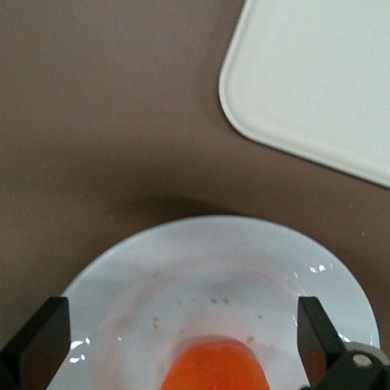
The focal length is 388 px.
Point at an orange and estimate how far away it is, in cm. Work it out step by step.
Position in the image: (214, 367)
Opposite edges: (171, 366), (260, 366)
Span in the image = 260 - 171 = 89 px
Real span ≈ 6.0 cm
Depth = focal length × real span / span in the image = 388 × 6.0 / 89 = 26.2 cm
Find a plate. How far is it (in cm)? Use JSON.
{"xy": [126, 273], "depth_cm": 25.4}
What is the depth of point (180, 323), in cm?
27.4
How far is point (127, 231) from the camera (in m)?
0.261
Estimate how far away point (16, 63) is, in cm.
23.4
